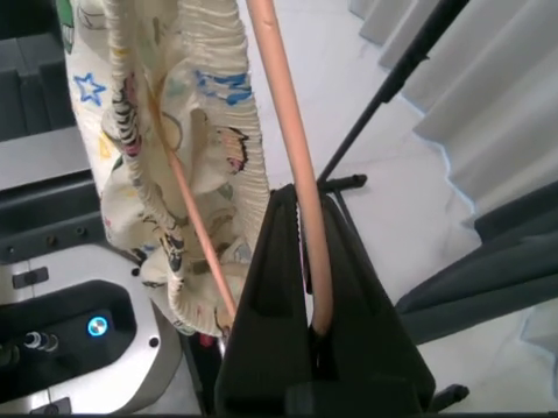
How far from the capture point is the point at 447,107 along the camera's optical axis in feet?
4.51

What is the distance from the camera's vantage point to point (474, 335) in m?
1.20

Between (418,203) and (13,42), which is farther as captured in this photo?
(418,203)

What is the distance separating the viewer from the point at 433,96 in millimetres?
1469

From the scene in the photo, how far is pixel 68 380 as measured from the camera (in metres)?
0.28

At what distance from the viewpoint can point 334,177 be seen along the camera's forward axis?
4.278ft

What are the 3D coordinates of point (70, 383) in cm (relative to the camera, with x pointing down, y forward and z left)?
(13.2, 27.5, 15.7)

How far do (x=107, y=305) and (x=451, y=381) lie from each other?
3.660 ft

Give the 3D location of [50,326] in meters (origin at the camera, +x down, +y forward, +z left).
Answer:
(0.098, 0.304, 0.189)

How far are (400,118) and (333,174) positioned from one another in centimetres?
43.6

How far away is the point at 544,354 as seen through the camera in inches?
48.21

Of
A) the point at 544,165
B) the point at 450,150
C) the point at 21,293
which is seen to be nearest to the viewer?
the point at 21,293

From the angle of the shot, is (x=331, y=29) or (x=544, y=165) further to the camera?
(x=331, y=29)

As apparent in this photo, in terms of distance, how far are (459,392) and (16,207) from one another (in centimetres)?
117.6

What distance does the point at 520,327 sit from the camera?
1.26 metres

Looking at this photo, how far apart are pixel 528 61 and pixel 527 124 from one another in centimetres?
18.5

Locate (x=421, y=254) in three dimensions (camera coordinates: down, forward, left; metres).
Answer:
(0.151, 1.265, -0.476)

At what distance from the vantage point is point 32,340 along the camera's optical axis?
10.63 inches

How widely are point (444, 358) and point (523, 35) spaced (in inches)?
38.89

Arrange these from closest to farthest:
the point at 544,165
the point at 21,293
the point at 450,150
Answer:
the point at 21,293 → the point at 544,165 → the point at 450,150

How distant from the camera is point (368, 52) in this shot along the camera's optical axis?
163.2 cm

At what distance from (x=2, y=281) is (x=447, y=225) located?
134.5 centimetres
